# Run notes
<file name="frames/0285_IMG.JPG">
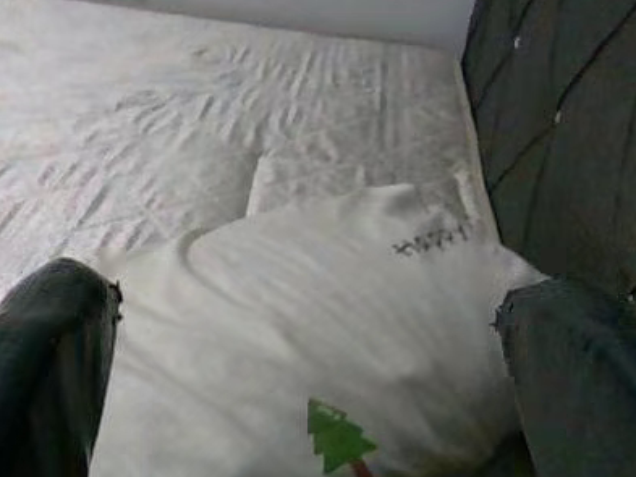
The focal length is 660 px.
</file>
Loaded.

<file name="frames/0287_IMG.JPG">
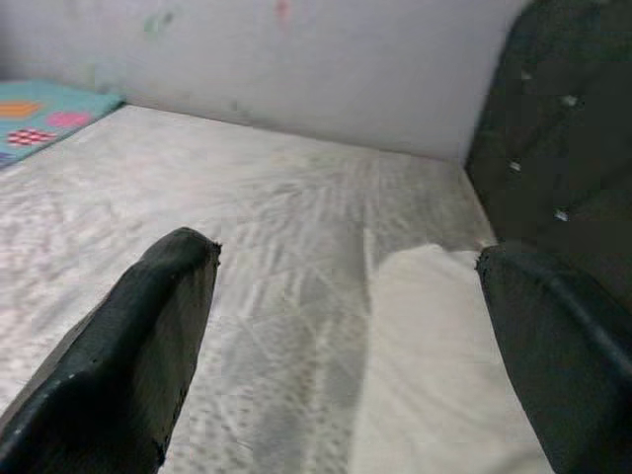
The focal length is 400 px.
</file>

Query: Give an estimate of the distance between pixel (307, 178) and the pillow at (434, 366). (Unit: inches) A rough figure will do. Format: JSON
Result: {"answer_in": 31}
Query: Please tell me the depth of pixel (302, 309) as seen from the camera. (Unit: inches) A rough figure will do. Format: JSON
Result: {"answer_in": 28}
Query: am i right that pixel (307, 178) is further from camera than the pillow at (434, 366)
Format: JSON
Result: {"answer": true}
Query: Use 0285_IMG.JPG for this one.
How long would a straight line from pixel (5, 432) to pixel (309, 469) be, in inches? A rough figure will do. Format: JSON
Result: {"answer_in": 13}
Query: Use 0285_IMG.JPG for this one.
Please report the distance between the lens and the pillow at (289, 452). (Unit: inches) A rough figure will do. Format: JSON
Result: {"answer_in": 15}
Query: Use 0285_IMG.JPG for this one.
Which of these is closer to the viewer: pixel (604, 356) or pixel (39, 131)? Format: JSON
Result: {"answer": "pixel (604, 356)"}
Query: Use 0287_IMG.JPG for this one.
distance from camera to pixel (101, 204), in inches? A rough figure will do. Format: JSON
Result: {"answer_in": 35}
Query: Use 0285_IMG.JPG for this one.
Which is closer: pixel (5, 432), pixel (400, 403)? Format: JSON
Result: {"answer": "pixel (5, 432)"}
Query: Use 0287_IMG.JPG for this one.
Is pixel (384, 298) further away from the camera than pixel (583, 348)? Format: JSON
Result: {"answer": true}
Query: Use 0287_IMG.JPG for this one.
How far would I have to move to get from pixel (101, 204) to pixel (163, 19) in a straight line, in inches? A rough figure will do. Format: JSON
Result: {"answer_in": 31}
